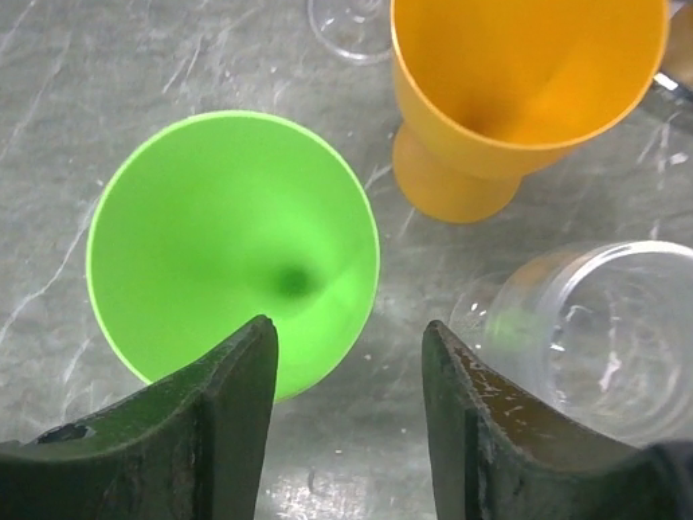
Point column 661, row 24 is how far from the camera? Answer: about 0.162m
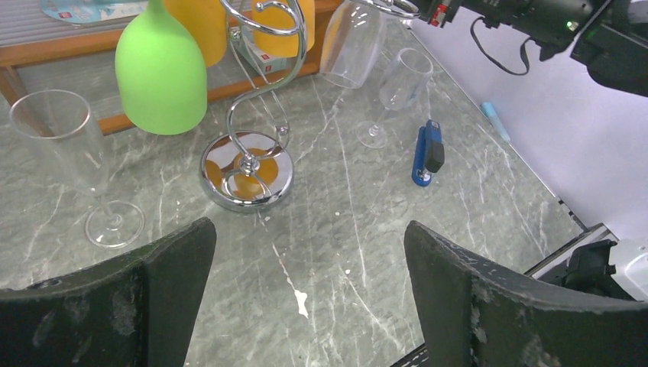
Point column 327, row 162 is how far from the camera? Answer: about 0.579m
